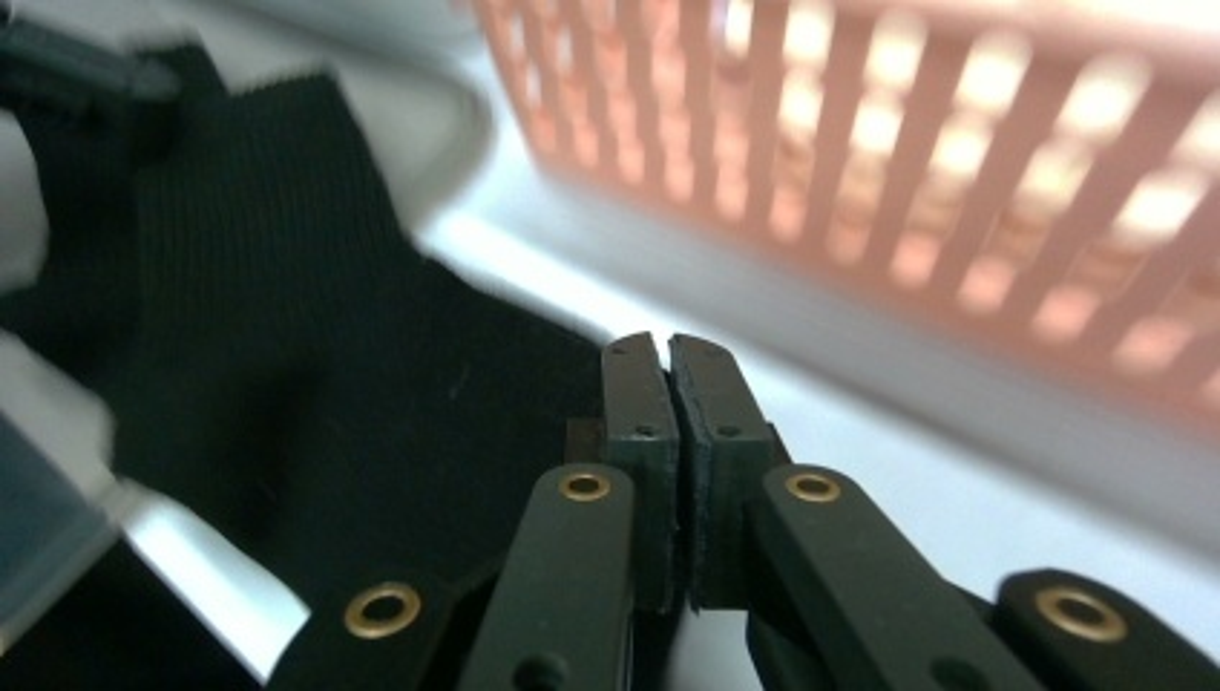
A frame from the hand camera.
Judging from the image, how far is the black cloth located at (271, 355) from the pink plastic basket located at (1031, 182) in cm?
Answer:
approximately 17.5 cm
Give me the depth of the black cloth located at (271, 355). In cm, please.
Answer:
approximately 16.6 cm
